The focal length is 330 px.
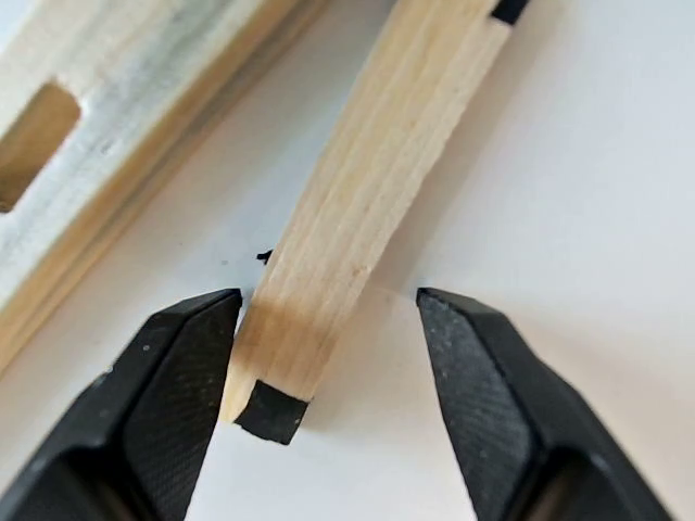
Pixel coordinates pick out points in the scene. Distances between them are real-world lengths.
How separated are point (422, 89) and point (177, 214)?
0.075 m

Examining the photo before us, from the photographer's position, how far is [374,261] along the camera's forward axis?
0.294 feet

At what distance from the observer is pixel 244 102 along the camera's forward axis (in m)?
0.092

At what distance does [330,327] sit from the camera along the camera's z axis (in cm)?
9.3

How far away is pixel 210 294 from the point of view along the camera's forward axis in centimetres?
8.7

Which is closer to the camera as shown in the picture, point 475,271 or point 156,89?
point 156,89

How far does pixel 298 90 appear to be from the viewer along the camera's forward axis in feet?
0.300

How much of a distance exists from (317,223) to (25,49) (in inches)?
3.23

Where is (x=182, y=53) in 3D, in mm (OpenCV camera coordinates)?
(-35, -51, 75)

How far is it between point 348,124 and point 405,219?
3.1cm

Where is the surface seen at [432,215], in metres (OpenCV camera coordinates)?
(0.028, -0.019, 0.098)

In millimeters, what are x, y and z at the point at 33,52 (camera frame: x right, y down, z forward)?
(-73, -55, 77)

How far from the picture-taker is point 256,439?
0.108 meters

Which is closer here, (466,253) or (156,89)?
(156,89)

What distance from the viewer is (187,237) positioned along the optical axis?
98 mm

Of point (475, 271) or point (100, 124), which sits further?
point (475, 271)

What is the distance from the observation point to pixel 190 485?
0.233 feet

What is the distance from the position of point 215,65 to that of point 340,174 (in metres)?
0.038

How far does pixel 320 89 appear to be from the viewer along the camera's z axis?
0.092 metres

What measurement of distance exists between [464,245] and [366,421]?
0.063 m

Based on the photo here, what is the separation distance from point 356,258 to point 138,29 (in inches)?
2.90
